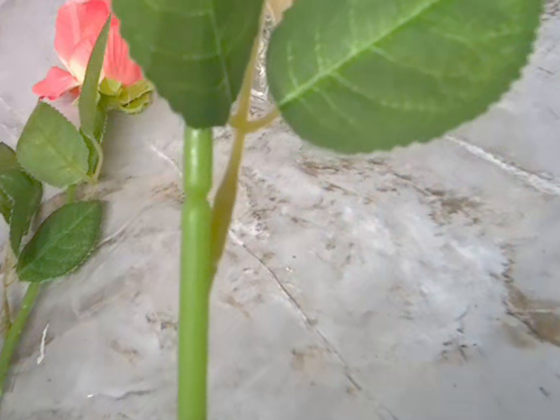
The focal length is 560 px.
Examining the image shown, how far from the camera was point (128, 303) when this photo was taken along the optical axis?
270 mm

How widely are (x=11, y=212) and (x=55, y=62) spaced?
0.14 metres

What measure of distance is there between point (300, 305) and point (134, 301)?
7.8 centimetres

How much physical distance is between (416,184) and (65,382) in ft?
0.62

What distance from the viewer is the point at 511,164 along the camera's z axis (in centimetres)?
29.8

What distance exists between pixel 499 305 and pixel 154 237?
0.16 metres

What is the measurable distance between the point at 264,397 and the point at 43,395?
0.10m

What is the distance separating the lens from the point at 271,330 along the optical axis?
259mm

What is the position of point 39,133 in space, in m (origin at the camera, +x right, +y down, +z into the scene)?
(-0.123, -0.036, 0.270)

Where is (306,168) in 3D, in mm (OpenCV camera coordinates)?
(12, -22, 305)

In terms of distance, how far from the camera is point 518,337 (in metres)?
0.25

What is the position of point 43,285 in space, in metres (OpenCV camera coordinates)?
(-0.121, 0.035, 0.277)

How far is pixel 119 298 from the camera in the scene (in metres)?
0.27

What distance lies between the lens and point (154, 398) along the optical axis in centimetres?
24.6

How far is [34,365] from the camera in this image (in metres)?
0.26

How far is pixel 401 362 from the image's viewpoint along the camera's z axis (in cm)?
24.9

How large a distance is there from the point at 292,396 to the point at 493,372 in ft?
0.26

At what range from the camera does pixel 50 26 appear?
15.65 inches
